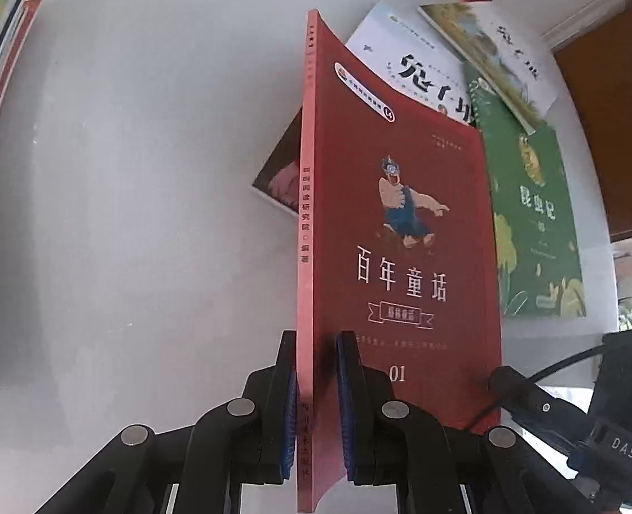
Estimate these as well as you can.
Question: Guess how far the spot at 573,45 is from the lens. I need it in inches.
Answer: Roughly 15.6 inches from the viewpoint.

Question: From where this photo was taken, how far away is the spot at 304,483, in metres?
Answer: I'd estimate 0.095 metres.

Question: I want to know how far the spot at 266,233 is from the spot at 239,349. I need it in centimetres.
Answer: About 5.9 centimetres.

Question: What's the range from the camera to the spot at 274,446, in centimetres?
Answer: Looks like 7.3 centimetres.

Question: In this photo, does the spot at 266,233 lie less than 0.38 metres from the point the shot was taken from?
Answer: yes

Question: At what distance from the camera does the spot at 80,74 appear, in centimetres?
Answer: About 14.4 centimetres from the camera.

